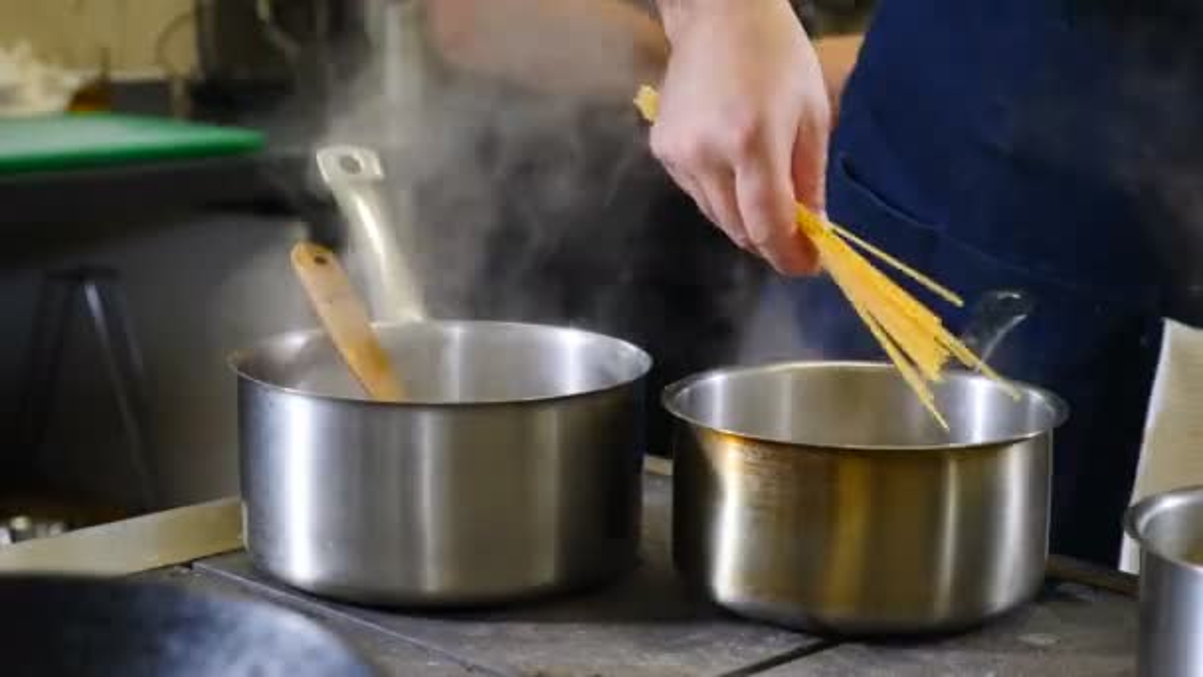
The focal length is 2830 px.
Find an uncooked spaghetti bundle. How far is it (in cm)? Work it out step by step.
Position in the image: (881, 299)
Edges: (640, 90), (1016, 394)
Apparent span = sqrt((1016 - 640)**2 + (394 - 90)**2) = 484 px
Actual span ~ 23.3 cm
Depth = focal length * actual span / apparent span = 2830 * 23.3 / 484 = 136.2 cm
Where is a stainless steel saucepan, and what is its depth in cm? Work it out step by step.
Position in the image: (440, 454)
Edges: (242, 426), (638, 478)
Apparent span = sqrt((638 - 242)**2 + (478 - 426)**2) = 399 px
Actual span ~ 18.6 cm
Depth = focal length * actual span / apparent span = 2830 * 18.6 / 399 = 131.9 cm
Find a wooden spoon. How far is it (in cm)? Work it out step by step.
Position in the image: (347, 321)
Edges: (301, 242), (392, 400)
Apparent span = sqrt((392 - 301)**2 + (400 - 242)**2) = 182 px
Actual span ~ 9.1 cm
Depth = focal length * actual span / apparent span = 2830 * 9.1 / 182 = 141.5 cm
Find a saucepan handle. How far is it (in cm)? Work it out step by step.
Position in the image: (372, 232)
Edges: (341, 147), (406, 319)
Apparent span = sqrt((406 - 341)**2 + (319 - 147)**2) = 184 px
Actual span ~ 9.6 cm
Depth = focal length * actual span / apparent span = 2830 * 9.6 / 184 = 147.7 cm
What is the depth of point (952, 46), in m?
1.656
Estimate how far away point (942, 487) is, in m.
1.265
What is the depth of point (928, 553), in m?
1.274
